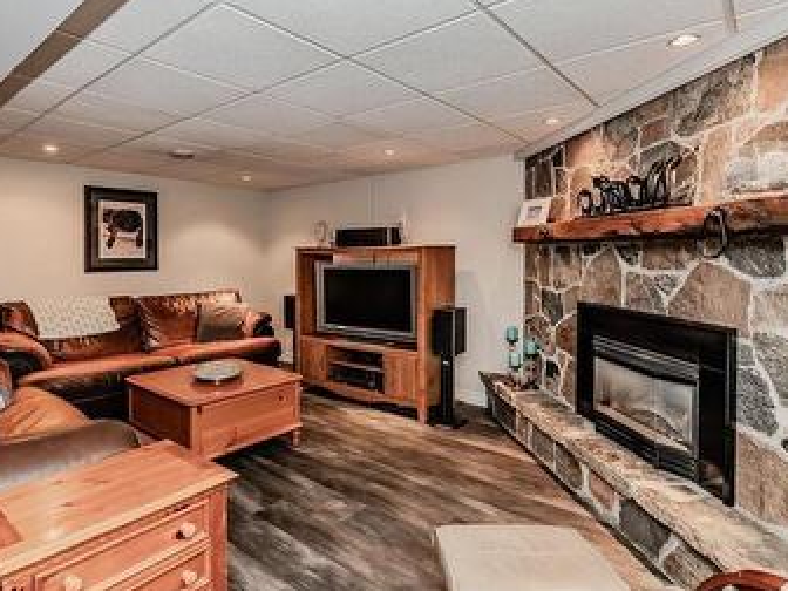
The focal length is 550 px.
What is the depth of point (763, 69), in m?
2.035
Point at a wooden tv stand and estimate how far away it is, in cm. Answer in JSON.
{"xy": [369, 355], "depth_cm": 422.5}
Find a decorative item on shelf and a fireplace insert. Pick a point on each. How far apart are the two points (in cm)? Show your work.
Decorative item on shelf: pixel (629, 191), depth: about 265.7 cm
Fireplace insert: pixel (660, 390), depth: about 249.3 cm
Difference across the image: about 92.4 cm
Depth difference = 265.7 - 249.3 = 16.4 cm
Total distance = sqrt(difference across the image^2 + depth difference^2) = sqrt(92.4^2 + 16.4^2) = 93.8 cm
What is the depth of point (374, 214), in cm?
489.9
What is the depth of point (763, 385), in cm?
203.0
